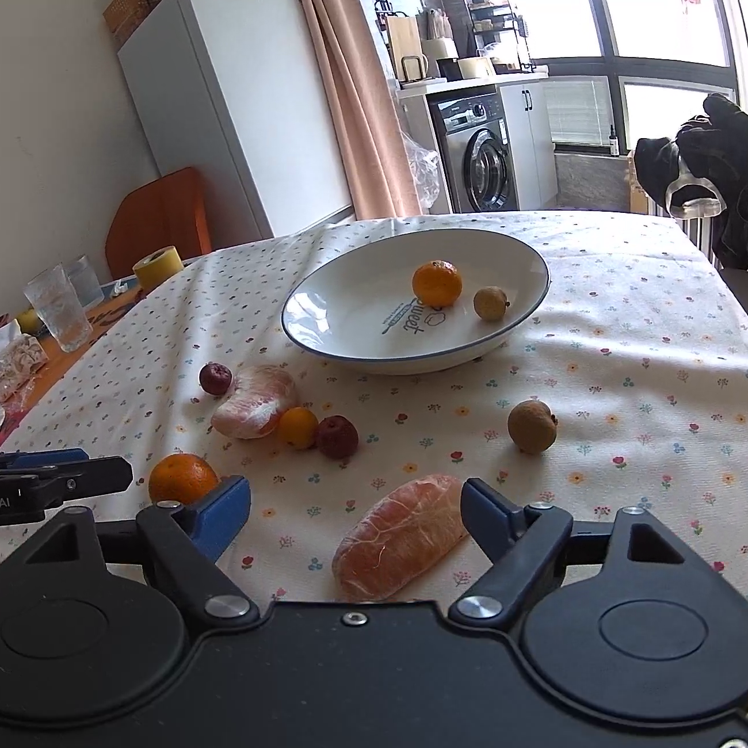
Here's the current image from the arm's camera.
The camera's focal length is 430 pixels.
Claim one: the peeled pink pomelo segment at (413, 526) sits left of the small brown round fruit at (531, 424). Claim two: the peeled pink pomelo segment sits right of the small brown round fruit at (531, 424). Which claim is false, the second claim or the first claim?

the second claim

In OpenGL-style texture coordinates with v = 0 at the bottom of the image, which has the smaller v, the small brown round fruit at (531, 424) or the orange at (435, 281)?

the small brown round fruit

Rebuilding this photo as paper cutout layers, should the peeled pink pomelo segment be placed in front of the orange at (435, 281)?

yes

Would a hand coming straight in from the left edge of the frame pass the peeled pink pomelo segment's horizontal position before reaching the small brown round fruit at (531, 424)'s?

yes

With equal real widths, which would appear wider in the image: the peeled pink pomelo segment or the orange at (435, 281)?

the peeled pink pomelo segment

